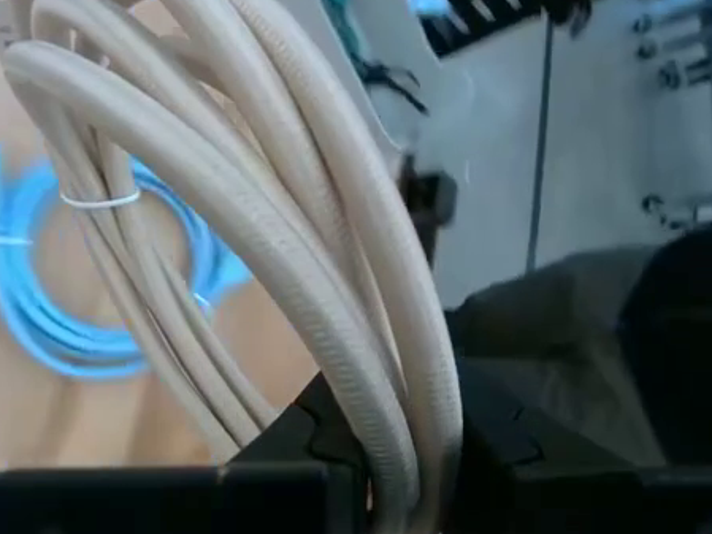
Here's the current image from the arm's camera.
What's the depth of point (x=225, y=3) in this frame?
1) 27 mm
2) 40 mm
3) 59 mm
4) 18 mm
3
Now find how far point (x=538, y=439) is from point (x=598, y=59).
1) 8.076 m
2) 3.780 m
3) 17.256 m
2
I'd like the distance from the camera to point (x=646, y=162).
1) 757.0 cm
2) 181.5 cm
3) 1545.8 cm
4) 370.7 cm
4
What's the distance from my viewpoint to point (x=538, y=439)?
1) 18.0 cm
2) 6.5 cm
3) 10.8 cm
2
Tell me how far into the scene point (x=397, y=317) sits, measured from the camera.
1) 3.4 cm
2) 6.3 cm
2
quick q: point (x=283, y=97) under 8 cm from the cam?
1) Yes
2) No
1
